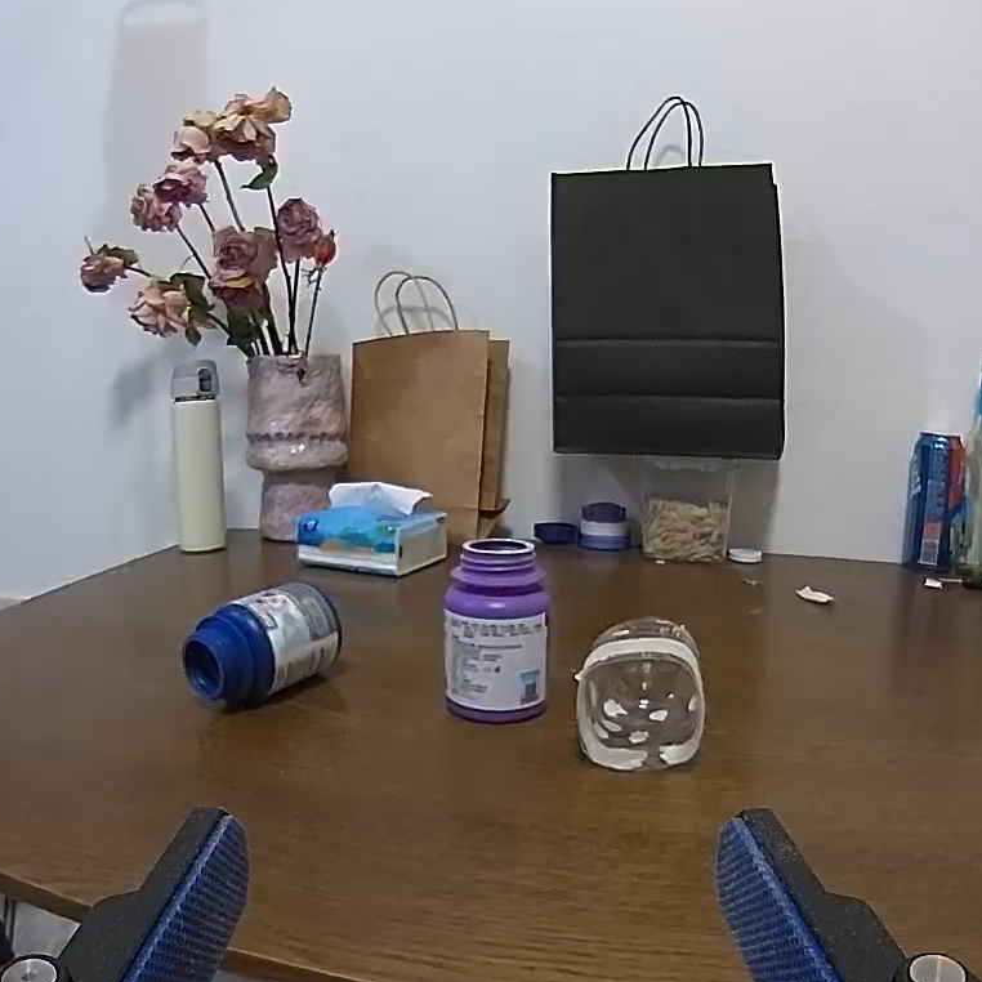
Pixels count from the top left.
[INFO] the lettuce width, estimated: Lettuce not found
